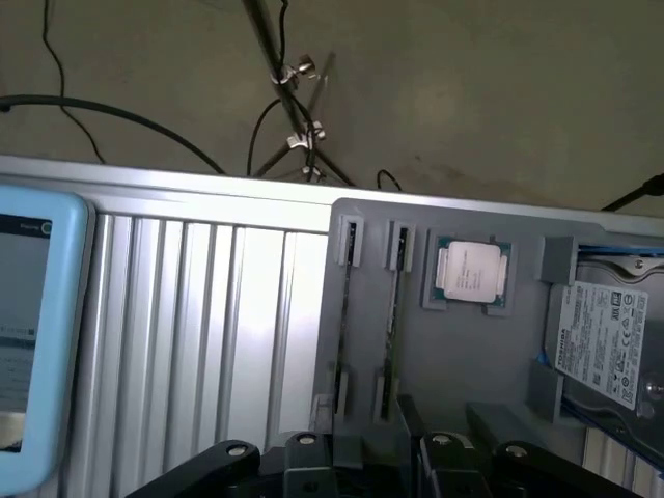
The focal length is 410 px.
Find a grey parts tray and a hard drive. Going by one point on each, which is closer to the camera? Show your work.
Grey parts tray: at (462, 353), depth ~ 30.7 cm
Hard drive: at (605, 322), depth ~ 23.6 cm
Compare the depths: 23.6 < 30.7
Closer: hard drive
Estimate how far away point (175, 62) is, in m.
1.17
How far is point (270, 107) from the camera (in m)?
1.16
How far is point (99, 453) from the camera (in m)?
0.32
